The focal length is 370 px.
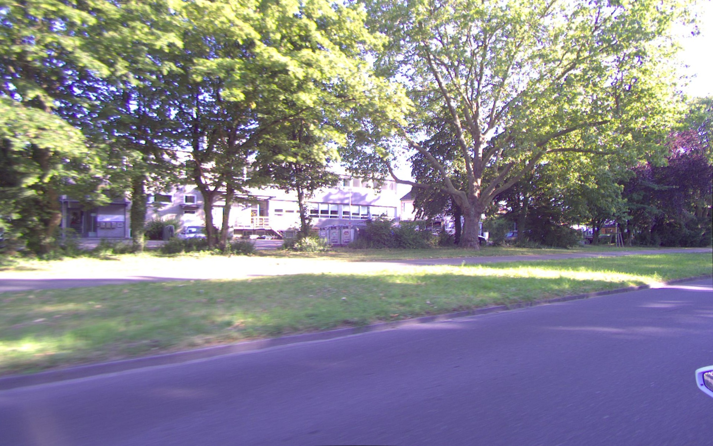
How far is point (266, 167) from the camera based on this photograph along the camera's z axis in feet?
63.4

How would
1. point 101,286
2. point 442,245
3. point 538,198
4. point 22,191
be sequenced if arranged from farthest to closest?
point 538,198 → point 442,245 → point 22,191 → point 101,286

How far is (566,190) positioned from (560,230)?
460 cm

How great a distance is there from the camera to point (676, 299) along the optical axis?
8207mm

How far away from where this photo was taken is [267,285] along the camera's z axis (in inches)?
297

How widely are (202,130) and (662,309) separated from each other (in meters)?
18.7

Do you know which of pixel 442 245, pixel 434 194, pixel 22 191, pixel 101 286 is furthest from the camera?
pixel 434 194

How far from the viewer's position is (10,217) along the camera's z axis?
11825 mm

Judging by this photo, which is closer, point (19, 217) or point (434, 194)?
point (19, 217)

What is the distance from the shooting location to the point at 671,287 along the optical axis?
1015cm

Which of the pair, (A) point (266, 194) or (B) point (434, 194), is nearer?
(B) point (434, 194)

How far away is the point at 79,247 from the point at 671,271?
21.7m

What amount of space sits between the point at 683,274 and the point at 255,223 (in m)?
32.9

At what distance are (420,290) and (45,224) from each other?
13806 millimetres

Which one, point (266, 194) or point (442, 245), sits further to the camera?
point (266, 194)

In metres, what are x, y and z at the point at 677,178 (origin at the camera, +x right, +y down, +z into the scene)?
(30.41, -4.29, 34.90)

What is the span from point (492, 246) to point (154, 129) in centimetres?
2043

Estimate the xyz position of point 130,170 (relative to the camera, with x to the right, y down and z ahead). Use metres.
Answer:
(-8.53, -1.97, 13.65)

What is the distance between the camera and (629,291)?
9.03 meters

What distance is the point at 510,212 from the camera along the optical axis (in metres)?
30.4

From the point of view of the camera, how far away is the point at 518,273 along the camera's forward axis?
10894 mm

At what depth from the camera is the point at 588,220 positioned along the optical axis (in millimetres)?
39974

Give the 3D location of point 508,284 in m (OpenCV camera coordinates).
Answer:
(3.68, 1.39, 9.01)
